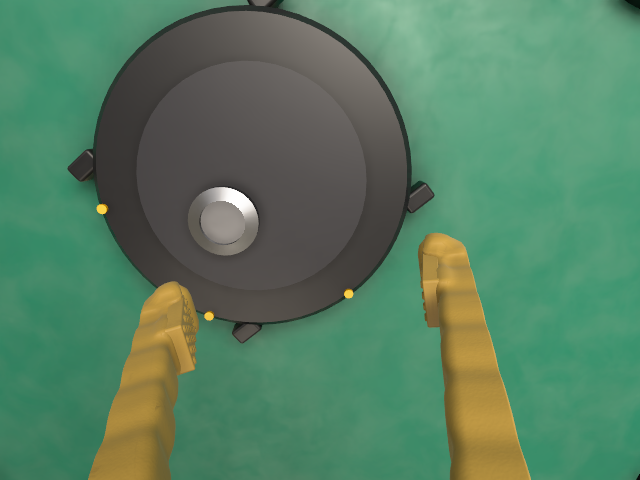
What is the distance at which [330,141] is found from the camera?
1.011 feet

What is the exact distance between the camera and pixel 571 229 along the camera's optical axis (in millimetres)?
371

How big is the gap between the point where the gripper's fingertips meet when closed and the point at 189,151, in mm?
187

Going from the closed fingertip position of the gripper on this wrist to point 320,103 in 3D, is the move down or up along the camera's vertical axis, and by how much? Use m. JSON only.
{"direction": "up", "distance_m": 0.122}

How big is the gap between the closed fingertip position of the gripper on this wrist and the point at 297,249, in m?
0.161

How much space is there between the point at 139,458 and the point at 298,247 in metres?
0.255

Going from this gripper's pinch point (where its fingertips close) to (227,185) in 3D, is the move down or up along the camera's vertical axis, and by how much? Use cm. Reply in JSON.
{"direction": "up", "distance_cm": 6.2}

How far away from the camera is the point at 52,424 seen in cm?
41.8

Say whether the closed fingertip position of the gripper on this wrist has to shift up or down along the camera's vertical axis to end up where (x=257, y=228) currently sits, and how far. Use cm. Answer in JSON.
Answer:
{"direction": "up", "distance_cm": 2.8}

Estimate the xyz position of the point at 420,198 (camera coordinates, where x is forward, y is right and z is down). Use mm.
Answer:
(334, 85, -35)

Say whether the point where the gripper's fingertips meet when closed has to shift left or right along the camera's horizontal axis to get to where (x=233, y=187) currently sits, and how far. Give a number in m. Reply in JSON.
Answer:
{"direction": "left", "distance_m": 0.063}

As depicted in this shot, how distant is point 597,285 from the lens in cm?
38.8

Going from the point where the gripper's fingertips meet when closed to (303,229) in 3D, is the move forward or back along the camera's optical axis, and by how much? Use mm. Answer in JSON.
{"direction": "forward", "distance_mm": 155}

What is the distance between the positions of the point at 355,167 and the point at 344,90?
5.9cm

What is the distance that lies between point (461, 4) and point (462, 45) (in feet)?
0.098

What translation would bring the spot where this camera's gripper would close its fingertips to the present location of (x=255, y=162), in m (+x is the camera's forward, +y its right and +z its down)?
(0.139, -0.045, -0.080)

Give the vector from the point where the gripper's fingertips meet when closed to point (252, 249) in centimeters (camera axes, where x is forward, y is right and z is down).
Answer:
(15.9, -5.0, -1.1)

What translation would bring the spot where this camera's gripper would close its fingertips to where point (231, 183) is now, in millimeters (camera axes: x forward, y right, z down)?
(143, -64, -64)

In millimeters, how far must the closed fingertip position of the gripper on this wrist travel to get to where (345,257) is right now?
171

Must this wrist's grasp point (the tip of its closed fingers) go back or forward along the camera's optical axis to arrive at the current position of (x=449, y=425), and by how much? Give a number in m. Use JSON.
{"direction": "back", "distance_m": 0.096}
